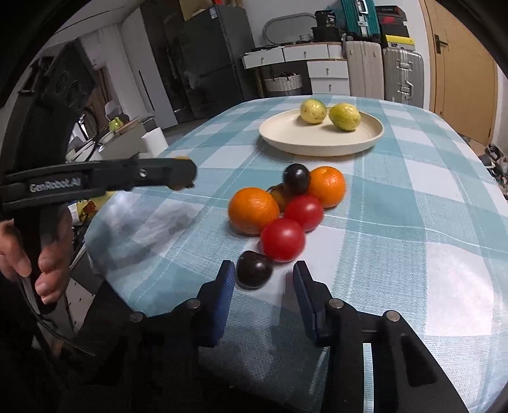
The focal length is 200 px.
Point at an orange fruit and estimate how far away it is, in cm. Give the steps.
Position in the image: (253, 208)
Endpoints: (232, 226), (270, 194)
Size in pixels = sqrt((270 - 232)^2 + (226 - 194)^2) = 50 px
Actual size ≈ 3.9 cm
Depth = focal length * actual size / size in pixels = 200 * 3.9 / 50 = 15.6 cm
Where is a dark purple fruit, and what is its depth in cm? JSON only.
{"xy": [254, 268], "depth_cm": 12.3}
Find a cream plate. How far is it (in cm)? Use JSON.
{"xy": [284, 131], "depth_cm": 31.9}
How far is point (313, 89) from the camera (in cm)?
141.4
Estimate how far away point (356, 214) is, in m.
0.162
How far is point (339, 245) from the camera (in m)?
0.144
